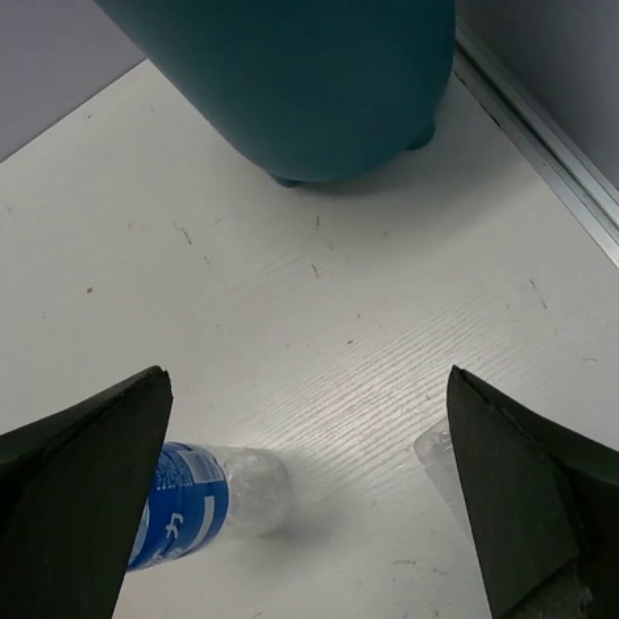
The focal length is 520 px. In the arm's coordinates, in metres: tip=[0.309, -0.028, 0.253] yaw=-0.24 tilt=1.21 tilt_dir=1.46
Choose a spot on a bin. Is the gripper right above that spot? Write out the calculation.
Bin: at (302, 80)
Going straight down, the gripper lands at: (426, 445)
Offset right in the image: about -0.040 m
Offset up in the image: about 0.194 m
Image right, in the arm's axes = (cos(yaw), sin(yaw)) = (cos(-0.24), sin(-0.24)) = (0.971, -0.238)
Image up, in the arm's axes = (-sin(yaw), cos(yaw)) = (0.238, 0.971)
Move = offset right * image right + offset up * image up = -0.040 * (0.971, -0.238) + 0.194 * (0.238, 0.971) = (0.007, 0.198) m
New position = tip + move = (0.309, -0.028) + (0.007, 0.198) = (0.316, 0.170) m
Distance to move = sqrt(0.007^2 + 0.198^2) = 0.198 m
Lined up (within 0.02 m)? 0.198 >= 0.02, so no
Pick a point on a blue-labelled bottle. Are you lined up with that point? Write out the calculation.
Blue-labelled bottle: at (191, 501)
Going straight down, the gripper lands at: (426, 445)
Offset right in the image: about -0.104 m
Offset up in the image: about -0.038 m
Image right, in the arm's axes = (cos(yaw), sin(yaw)) = (cos(-0.24), sin(-0.24)) = (0.971, -0.238)
Image up, in the arm's axes = (-sin(yaw), cos(yaw)) = (0.238, 0.971)
Move = offset right * image right + offset up * image up = -0.104 * (0.971, -0.238) + (-0.038) * (0.238, 0.971) = (-0.110, -0.012) m
New position = tip + move = (0.309, -0.028) + (-0.110, -0.012) = (0.199, -0.040) m
Distance to move = sqrt((-0.110)^2 + (-0.012)^2) = 0.111 m
Lined up (within 0.02 m)? 0.111 >= 0.02, so no
